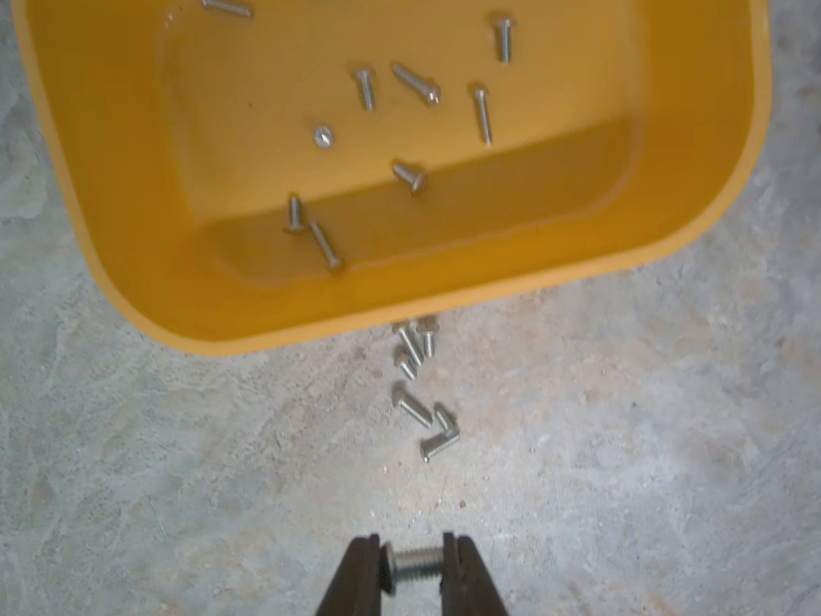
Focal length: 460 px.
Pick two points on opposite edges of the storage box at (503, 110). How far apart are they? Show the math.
Real size: about 24.4 cm
Endpoints: (37, 110), (770, 110)
Apparent size = 770 - 37 = 733 px
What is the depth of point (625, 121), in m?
0.203
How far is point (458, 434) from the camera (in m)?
0.231
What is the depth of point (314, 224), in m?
0.216
